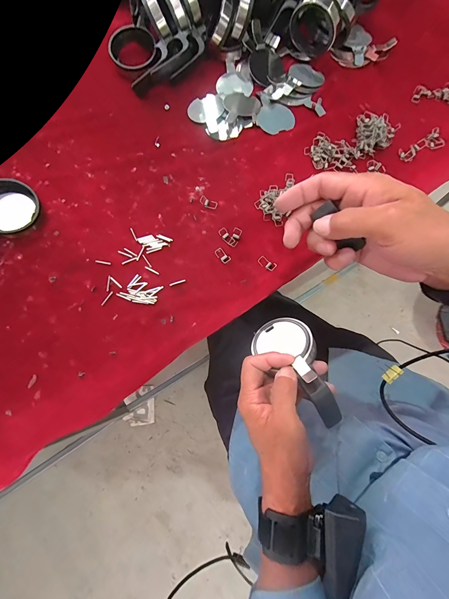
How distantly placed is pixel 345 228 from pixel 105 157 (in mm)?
351

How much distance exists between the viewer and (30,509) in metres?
0.93

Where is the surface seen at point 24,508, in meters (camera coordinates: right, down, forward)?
(-0.686, 0.717, 0.928)

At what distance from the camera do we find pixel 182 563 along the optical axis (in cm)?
87.2

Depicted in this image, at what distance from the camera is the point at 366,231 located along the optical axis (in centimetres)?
20.7

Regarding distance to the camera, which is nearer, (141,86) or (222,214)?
(222,214)

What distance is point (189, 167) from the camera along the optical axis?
1.239 ft

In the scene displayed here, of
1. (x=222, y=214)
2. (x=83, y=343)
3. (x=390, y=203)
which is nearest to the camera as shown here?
(x=390, y=203)

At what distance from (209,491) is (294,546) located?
2.714 ft

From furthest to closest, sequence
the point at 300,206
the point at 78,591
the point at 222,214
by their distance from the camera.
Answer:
the point at 78,591
the point at 222,214
the point at 300,206

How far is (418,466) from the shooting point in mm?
251

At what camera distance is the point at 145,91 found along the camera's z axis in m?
0.41

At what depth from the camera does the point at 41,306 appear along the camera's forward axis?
32.7cm

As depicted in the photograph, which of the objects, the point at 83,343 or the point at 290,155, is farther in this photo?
the point at 290,155

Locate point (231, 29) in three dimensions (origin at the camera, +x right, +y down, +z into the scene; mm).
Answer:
(11, -397, 398)

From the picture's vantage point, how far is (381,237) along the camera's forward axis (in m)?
0.20

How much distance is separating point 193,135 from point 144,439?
96.7cm

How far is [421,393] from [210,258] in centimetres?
38.5

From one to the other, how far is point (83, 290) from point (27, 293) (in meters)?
0.07

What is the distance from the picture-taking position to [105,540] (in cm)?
90.4

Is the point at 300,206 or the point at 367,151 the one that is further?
the point at 367,151

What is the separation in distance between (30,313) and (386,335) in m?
1.14

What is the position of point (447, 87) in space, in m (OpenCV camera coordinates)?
(0.325, -0.308, 0.394)
